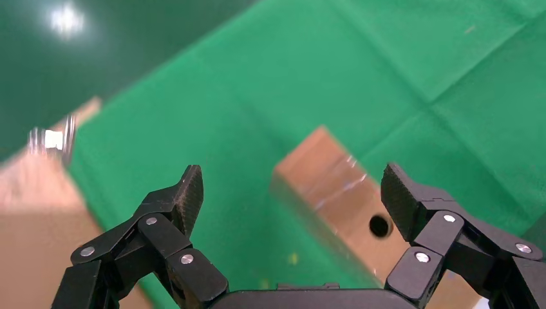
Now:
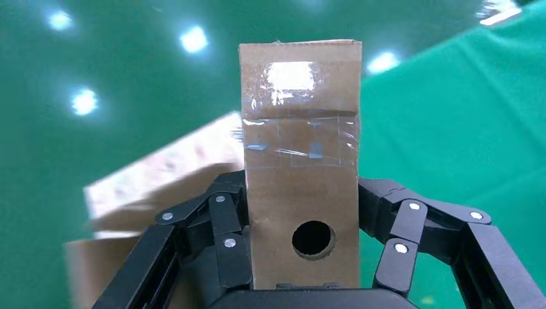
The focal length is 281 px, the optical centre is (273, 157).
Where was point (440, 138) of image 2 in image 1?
[311, 95]
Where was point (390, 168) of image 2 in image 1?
[258, 146]
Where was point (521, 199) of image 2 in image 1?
[408, 148]
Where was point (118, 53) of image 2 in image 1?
out of view
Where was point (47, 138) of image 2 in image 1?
out of view
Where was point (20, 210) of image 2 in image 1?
out of view
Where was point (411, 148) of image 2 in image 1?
[278, 114]
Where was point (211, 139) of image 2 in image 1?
out of view
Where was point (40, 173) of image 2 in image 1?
out of view
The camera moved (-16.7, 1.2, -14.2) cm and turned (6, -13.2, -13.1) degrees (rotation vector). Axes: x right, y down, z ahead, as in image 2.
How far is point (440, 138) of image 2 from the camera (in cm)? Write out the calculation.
Same point in image 1: (311, 95)
Lens distortion: small
Corrected for the turn = (311, 95) rotated by (-6, 13.2, 13.1) degrees = (389, 140)
Disparity in x = 389 - 440 = -51 px
Pixels from centre = 389 - 273 = 116 px
Depth = (focal length × move right - pixels from centre × move ahead) / disparity = (281 × (-16.7) - 116 × (-14.2)) / (-51) = (-4692.7 - (-1647.2)) / (-51) = -3045.5 / (-51) = 59.7 cm
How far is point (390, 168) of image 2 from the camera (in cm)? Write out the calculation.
Same point in image 1: (258, 146)
Lens distortion: small
Corrected for the turn = (258, 146) rotated by (-6, 13.2, 13.1) degrees = (322, 180)
Disparity in x = 322 - 390 = -68 px
Pixels from centre = 322 - 273 = 49 px
Depth = (focal length × move right - pixels from centre × move ahead) / disparity = (281 × (-16.7) - 49 × (-14.2)) / (-68) = (-4692.7 - (-695.8)) / (-68) = -3996.9 / (-68) = 58.8 cm
